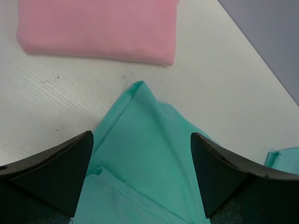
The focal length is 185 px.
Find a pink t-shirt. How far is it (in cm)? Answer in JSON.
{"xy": [98, 28], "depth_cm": 23.3}
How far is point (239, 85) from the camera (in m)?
0.377
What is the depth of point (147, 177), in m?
0.288
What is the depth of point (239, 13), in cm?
34.9
